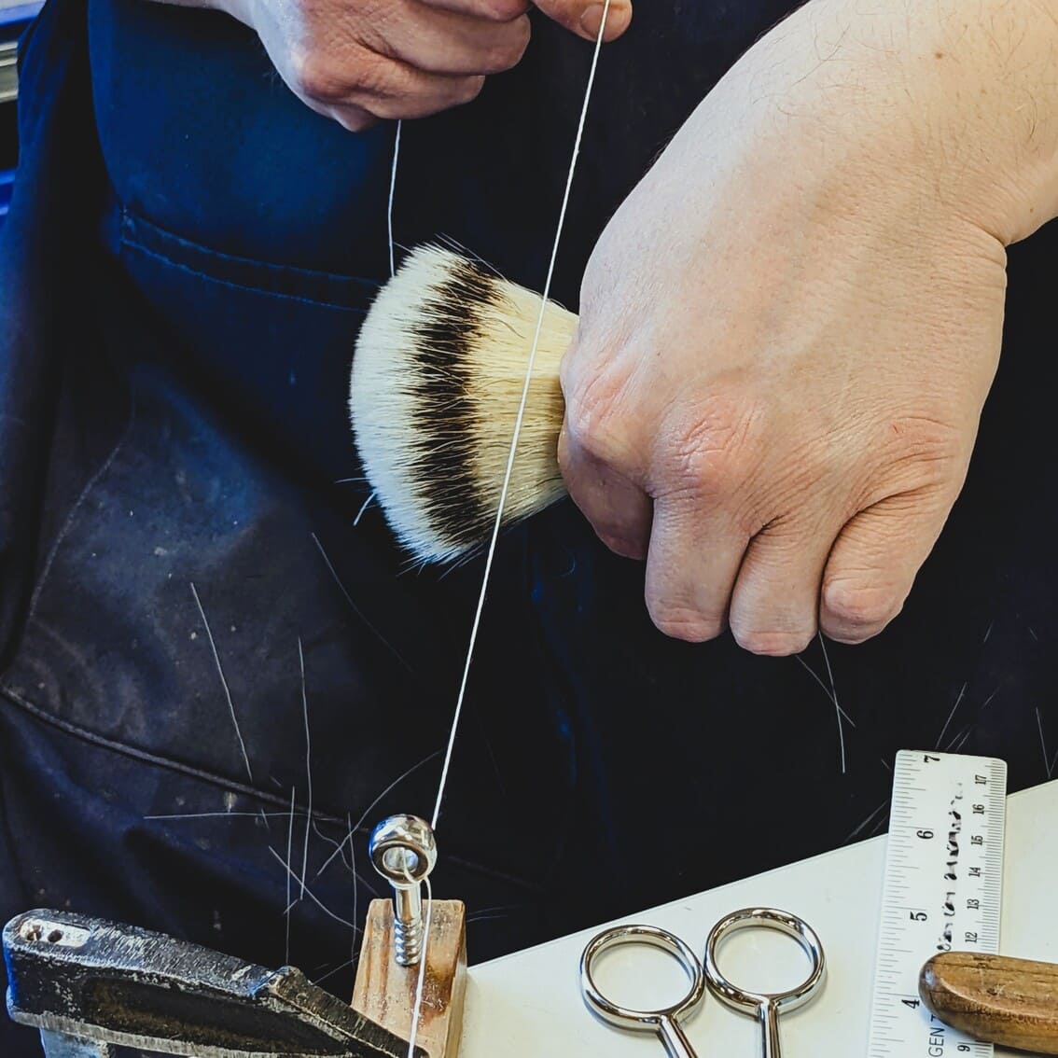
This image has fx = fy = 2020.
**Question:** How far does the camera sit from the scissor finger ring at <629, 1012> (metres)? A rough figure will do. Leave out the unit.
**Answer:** 0.45

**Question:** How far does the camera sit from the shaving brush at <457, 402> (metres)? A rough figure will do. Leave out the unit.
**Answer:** 0.47

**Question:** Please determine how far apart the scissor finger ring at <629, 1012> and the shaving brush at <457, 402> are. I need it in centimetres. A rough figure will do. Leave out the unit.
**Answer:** 14

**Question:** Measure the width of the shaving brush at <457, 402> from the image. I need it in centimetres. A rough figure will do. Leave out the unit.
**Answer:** 5

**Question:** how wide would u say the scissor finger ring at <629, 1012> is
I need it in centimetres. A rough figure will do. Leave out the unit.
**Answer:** 3

